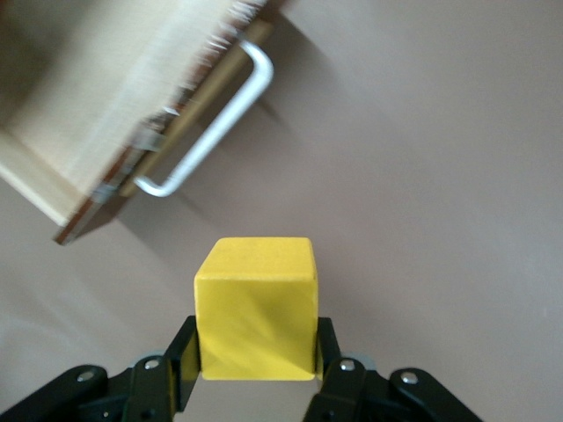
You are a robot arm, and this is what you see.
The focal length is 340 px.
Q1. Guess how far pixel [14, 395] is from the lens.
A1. I'd estimate 59.0 cm.

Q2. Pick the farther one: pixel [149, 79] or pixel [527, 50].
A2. Pixel [527, 50] lies farther out.

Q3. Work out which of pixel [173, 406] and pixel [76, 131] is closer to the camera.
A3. Pretty sure it's pixel [173, 406].

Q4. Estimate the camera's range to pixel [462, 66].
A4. I'd say 40.3 cm.

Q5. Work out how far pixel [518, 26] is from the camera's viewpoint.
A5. The depth is 38.8 cm.

